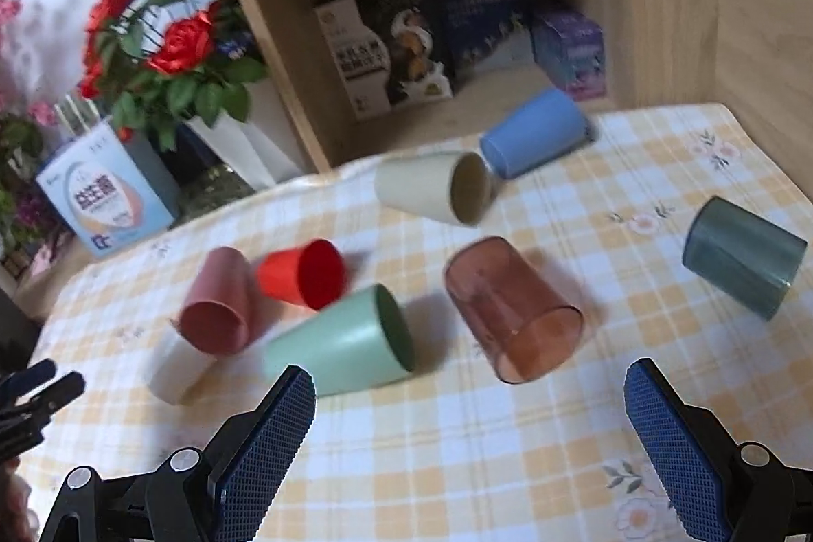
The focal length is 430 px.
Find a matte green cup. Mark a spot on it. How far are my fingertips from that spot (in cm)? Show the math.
Where the fingertips would meet: pixel (468, 376), depth ≈ 12.9 cm
Matte green cup: pixel (356, 347), depth ≈ 27.3 cm
Forward = object depth - fingertip depth = 27.3 - 12.9 = 14.4 cm
Right of the fingertips ≈ -7.4 cm
Down from the fingertips ≈ 2.2 cm
Total distance = √(forward² + right² + down²) = √(14.4² + (-7.4)² + 2.2²) = 16.3 cm
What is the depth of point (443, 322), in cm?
34.4
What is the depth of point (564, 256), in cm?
36.6
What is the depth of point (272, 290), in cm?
36.5
